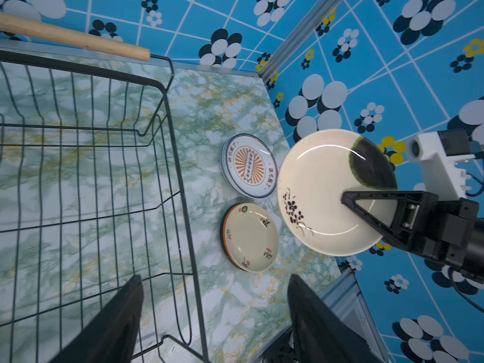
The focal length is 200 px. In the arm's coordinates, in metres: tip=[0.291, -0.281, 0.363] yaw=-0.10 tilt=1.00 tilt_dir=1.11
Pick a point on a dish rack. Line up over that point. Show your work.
Dish rack: pixel (49, 208)
Where the gripper would land: (121, 275)
Gap right in the image: about -0.134 m
Gap up in the image: about 0.100 m
Image right, in the arm's axes = (cos(yaw), sin(yaw)) = (cos(-0.10), sin(-0.10)) = (0.995, -0.100)
Image up, in the arm's axes = (-sin(yaw), cos(yaw)) = (0.100, 0.995)
Move = gap right * image right + gap up * image up = -0.134 * (0.995, -0.100) + 0.100 * (0.100, 0.995) = (-0.123, 0.113) m
Target = tip + move = (0.291, -0.281) + (-0.123, 0.113) = (0.168, -0.168) m
Length of the move = sqrt((-0.123)^2 + 0.113^2) = 0.167 m
Already lined up (within 0.02 m)? 0.167 >= 0.02, so no
